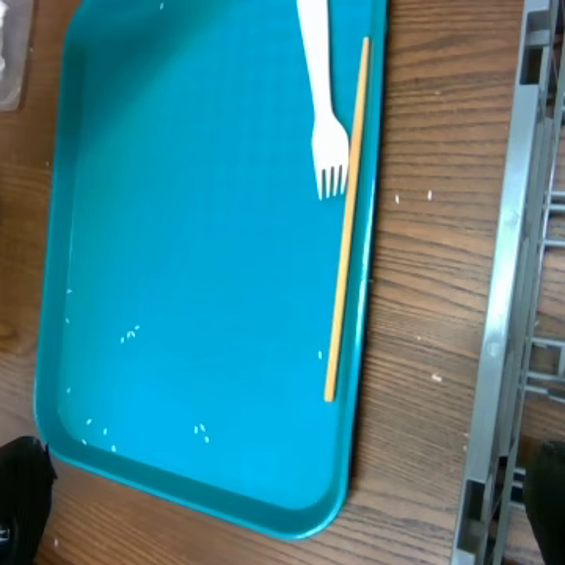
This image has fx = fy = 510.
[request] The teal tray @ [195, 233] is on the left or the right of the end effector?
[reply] Left.
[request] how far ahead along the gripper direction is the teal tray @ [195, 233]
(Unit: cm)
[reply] About 30.3 cm.
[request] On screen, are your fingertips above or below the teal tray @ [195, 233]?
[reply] Below.
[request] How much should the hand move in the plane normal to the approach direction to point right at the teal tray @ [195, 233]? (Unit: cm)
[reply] Left: 7.3 cm, down: 6.0 cm.
